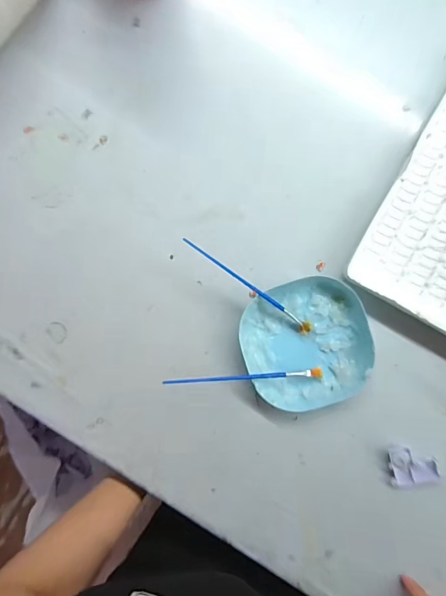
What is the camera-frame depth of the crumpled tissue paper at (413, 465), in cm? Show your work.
Opposite edges: (386, 466), (438, 466)
Physical size across the view ≈ 5.6 cm
Apparent size = 438 − 386 = 52 px
Focal length ≈ 390 px
Depth = focal length × physical size ÷ apparent size = 390 × 5.6 ÷ 52 = 42.0 cm
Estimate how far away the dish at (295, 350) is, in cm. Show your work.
Opposite edges: (244, 364), (368, 325)
Physical size across the view ≈ 14.1 cm
Apparent size = √((368 − 244)² + (364 − 325)²) = 130 px
Depth = focal length × physical size ÷ apparent size = 390 × 14.1 ÷ 130 = 42.3 cm
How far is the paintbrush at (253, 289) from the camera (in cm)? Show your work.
Opposite edges: (182, 240), (311, 330)
Physical size across the view ≈ 16.2 cm
Apparent size = √((311 − 182)² + (330 − 240)²) = 157 px
Depth = focal length × physical size ÷ apparent size = 390 × 16.2 ÷ 157 = 40.2 cm
